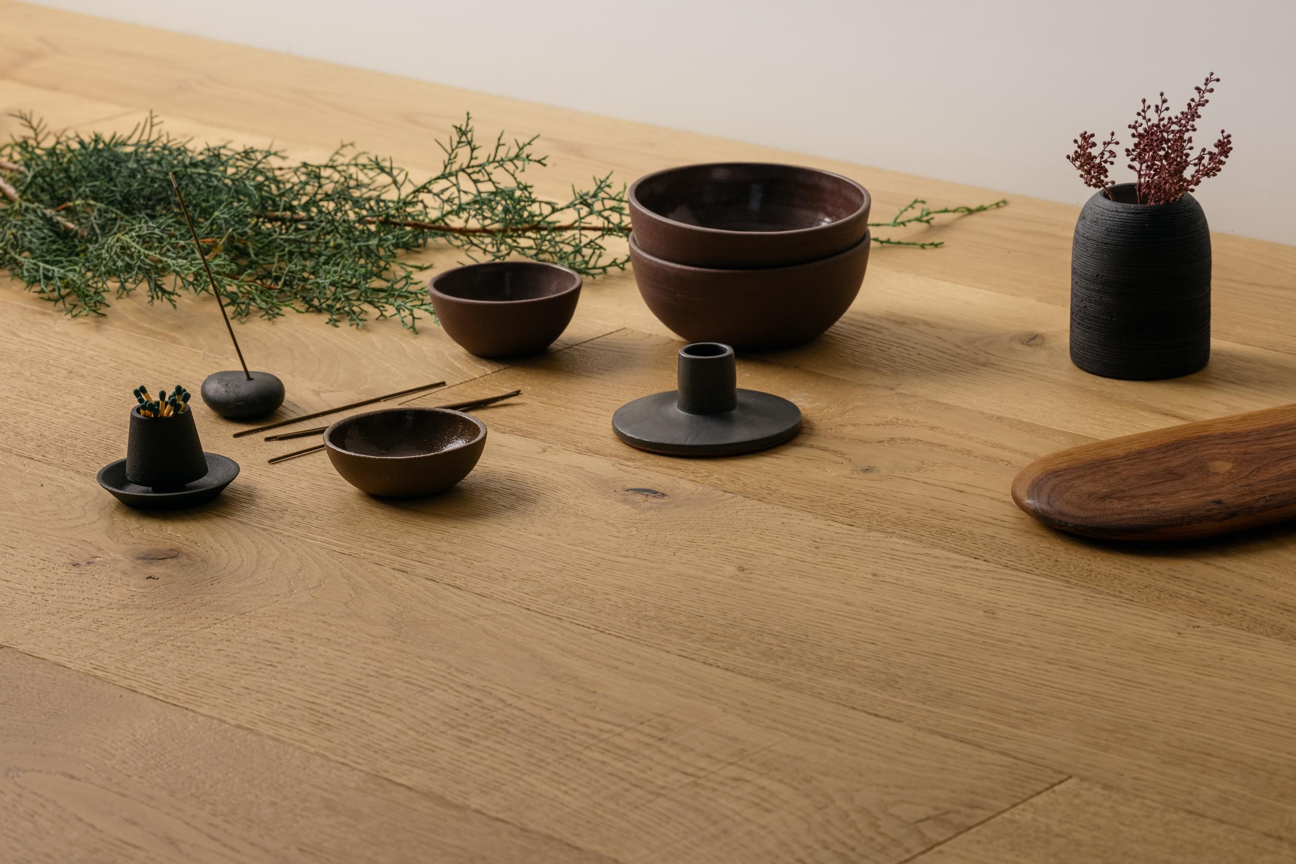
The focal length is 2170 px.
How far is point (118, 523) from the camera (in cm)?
121.9
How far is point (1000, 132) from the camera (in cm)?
191.7
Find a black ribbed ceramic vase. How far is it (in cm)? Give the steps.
Location: (1141, 286)
Edges: (1130, 183), (1141, 380)
Size in the image = √((1141 − 1130)² + (380 − 183)²) = 197 px
Physical size ≈ 12.4 cm
Distance = focal length × physical size ÷ size in the image = 2170 × 12.4 ÷ 197 = 136.6 cm
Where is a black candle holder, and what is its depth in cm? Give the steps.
Location: (706, 411)
Edges: (612, 416), (799, 408)
Size in the image = √((799 − 612)² + (416 − 408)²) = 187 px
Physical size ≈ 11.2 cm
Distance = focal length × physical size ÷ size in the image = 2170 × 11.2 ÷ 187 = 130.0 cm
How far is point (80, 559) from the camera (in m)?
1.181
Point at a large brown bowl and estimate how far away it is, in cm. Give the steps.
Location: (746, 214)
Edges: (630, 214), (866, 214)
Size in the image = 866 − 630 = 236 px
Physical size ≈ 16.2 cm
Distance = focal length × physical size ÷ size in the image = 2170 × 16.2 ÷ 236 = 149.0 cm
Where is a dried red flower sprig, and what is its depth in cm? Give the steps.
Location: (1158, 151)
Edges: (1080, 174), (1226, 132)
Size in the image = √((1226 − 1080)² + (174 − 132)²) = 152 px
Physical size ≈ 9.5 cm
Distance = focal length × physical size ÷ size in the image = 2170 × 9.5 ÷ 152 = 135.6 cm
